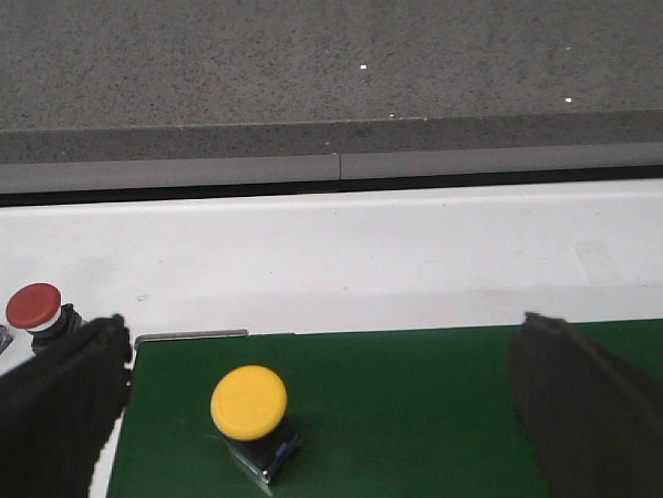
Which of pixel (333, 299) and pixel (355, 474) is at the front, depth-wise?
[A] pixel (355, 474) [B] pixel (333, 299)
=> A
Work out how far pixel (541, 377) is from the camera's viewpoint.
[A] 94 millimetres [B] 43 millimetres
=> A
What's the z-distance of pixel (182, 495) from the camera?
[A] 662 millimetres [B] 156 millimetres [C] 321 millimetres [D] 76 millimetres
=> C
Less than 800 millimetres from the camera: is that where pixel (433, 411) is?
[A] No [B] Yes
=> B
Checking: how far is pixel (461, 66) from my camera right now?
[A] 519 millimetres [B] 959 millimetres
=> A
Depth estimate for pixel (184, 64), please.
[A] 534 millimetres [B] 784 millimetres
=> A
